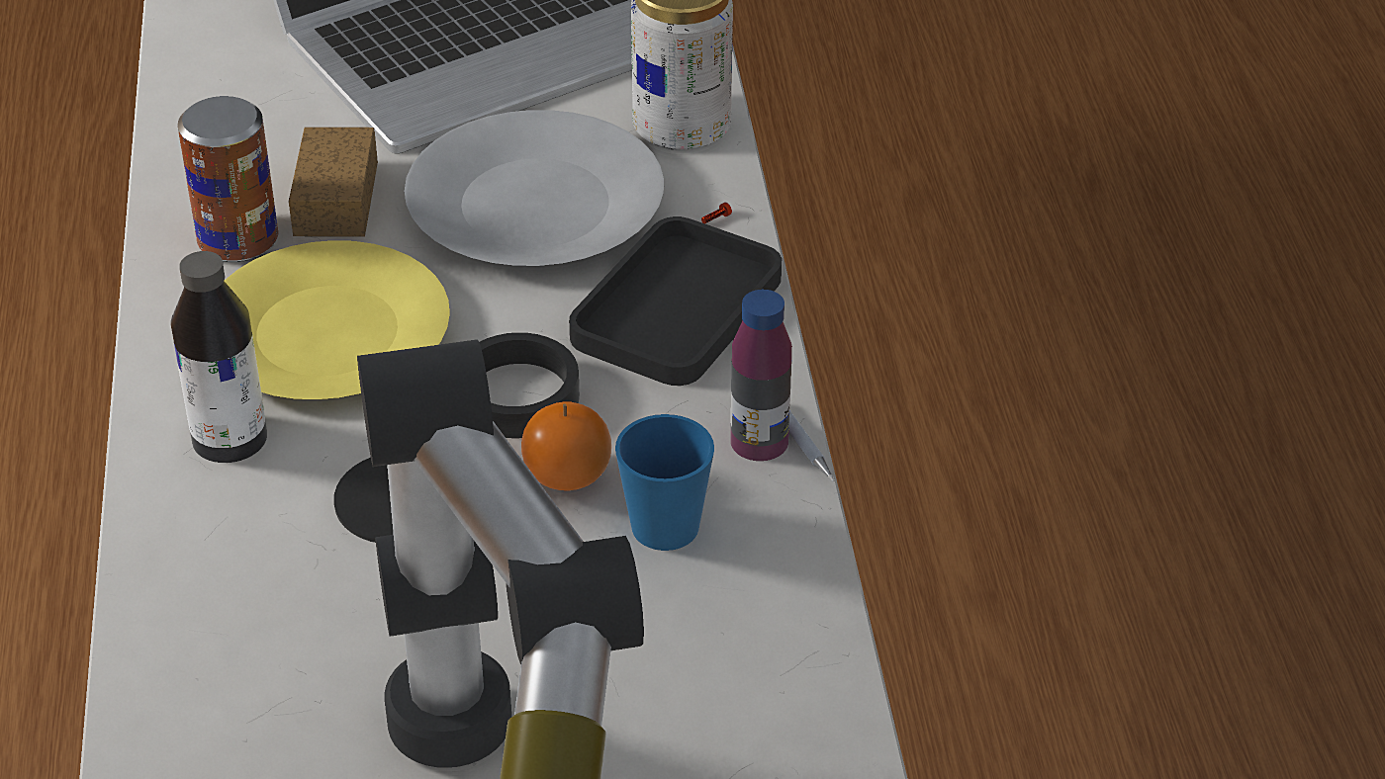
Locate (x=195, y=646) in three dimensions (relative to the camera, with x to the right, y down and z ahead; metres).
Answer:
(-0.338, 0.175, 1.678)

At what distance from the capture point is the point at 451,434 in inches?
53.19

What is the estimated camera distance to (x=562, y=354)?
6.133 ft

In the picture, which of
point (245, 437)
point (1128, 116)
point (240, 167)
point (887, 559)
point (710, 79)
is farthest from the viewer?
point (1128, 116)

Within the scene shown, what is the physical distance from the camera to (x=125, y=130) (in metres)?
3.412

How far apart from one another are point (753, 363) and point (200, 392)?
1.303ft

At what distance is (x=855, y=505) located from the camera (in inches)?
112.62

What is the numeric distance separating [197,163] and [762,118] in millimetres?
1601

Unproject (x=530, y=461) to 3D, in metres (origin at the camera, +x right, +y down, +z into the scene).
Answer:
(-0.116, 0.051, 1.765)

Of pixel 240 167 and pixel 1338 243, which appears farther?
pixel 1338 243

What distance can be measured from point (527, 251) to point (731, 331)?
0.193 metres

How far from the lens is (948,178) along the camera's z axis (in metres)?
3.335

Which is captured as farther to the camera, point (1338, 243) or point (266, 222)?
point (1338, 243)

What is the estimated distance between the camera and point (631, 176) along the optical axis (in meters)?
2.057

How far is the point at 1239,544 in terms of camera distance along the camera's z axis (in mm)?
2815

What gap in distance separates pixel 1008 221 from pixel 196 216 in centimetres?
153.1

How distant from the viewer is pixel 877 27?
11.845 feet
